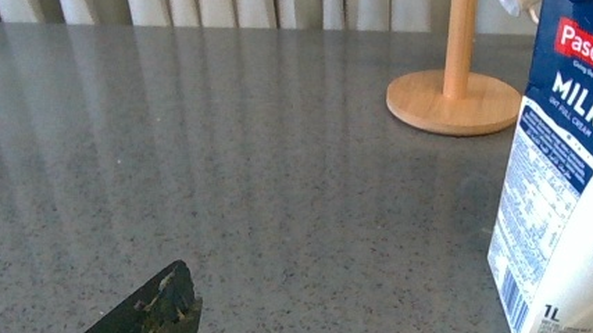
Question: Is the wooden mug tree located at [452, 101] inside 90 centimeters of the manipulator's finger tips? Write 1 for yes and 0 for no.
Answer: 1

